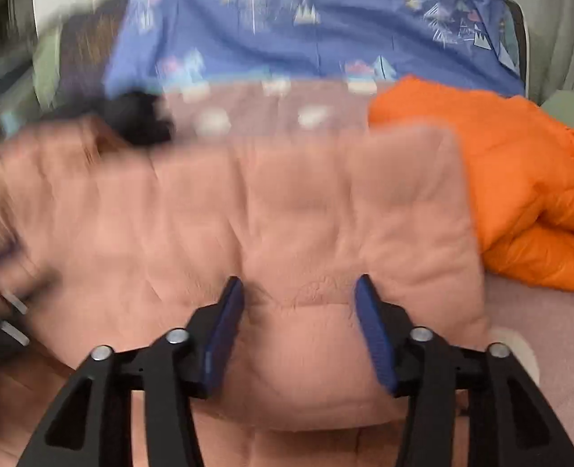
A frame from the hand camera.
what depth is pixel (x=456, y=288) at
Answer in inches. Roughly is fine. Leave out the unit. 4
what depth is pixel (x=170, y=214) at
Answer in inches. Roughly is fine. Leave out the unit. 5
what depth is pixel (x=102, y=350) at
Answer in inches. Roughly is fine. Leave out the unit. 3
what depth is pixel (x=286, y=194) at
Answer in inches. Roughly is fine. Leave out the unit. 5
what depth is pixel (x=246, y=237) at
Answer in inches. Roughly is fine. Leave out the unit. 5
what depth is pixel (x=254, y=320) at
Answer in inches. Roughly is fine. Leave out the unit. 4
